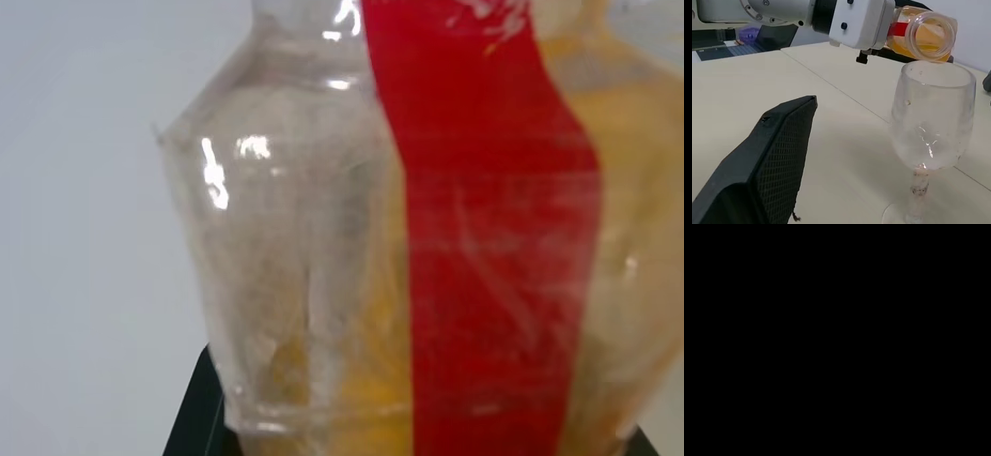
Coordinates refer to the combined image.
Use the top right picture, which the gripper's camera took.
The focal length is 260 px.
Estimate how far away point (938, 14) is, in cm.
20.2
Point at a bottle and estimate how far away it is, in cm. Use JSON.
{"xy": [924, 37], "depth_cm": 20.6}
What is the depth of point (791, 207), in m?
0.074
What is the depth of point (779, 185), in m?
0.068
